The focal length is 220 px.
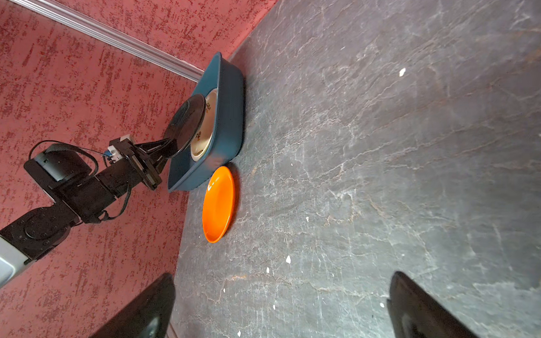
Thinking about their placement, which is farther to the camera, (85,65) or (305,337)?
(85,65)

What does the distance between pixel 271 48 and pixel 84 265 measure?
0.694m

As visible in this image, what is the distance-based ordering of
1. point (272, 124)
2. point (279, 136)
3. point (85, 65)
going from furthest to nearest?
point (85, 65), point (272, 124), point (279, 136)

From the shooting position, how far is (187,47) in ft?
2.269

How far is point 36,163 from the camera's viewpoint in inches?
14.78

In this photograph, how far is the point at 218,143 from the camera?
42.0 cm

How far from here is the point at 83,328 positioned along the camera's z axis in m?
0.590

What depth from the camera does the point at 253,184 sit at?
0.399 m

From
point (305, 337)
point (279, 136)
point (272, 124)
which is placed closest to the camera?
point (305, 337)

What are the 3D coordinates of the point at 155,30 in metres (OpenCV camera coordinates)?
(-0.334, -0.379, 0.642)

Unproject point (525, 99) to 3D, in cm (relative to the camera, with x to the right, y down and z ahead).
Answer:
(16.7, -4.3, 13.7)

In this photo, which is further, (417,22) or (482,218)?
(417,22)

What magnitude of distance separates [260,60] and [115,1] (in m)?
0.419

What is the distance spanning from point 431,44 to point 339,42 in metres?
0.122

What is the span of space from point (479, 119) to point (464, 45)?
0.061 metres

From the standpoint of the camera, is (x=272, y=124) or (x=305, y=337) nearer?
(x=305, y=337)

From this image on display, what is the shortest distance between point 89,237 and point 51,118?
0.308 meters

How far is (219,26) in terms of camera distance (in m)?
0.597

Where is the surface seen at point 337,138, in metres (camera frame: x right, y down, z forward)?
(0.080, -0.035, 0.259)

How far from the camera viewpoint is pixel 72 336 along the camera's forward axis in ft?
1.894

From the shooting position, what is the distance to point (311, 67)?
0.325 m

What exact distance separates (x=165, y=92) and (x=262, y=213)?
2.001 feet

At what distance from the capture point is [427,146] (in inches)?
7.06
